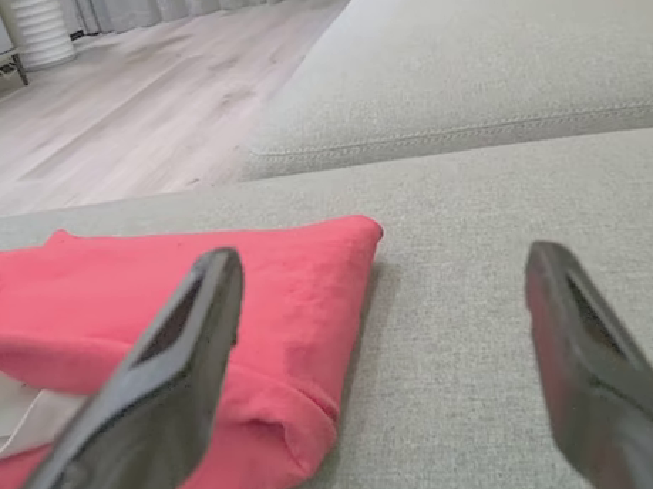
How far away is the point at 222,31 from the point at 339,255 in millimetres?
3188

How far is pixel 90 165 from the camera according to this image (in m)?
1.885

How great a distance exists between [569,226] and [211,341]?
0.905 feet

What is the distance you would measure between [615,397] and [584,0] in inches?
33.12

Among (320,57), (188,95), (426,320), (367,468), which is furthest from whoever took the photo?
(188,95)

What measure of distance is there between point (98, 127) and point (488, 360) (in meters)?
2.142

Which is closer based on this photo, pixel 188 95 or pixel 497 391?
pixel 497 391

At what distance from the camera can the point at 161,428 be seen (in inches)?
3.18

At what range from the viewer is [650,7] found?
74.9 cm

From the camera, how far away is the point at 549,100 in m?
0.609

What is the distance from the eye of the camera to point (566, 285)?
0.094 m

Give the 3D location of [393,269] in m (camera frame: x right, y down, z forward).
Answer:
(0.032, 0.012, 0.333)

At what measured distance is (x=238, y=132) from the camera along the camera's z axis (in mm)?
1851

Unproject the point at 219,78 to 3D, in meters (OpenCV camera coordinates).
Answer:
(-0.370, -0.580, 2.446)

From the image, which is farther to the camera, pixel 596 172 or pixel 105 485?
pixel 596 172

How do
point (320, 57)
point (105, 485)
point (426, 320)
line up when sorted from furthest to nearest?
point (320, 57), point (426, 320), point (105, 485)

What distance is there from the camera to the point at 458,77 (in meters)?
0.671

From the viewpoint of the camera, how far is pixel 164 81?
8.499ft

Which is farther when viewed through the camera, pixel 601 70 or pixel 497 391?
pixel 601 70

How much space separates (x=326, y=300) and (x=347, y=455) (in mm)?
64

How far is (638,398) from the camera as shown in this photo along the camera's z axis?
0.246ft

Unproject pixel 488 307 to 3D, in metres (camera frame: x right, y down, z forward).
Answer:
(0.068, 0.026, 0.291)
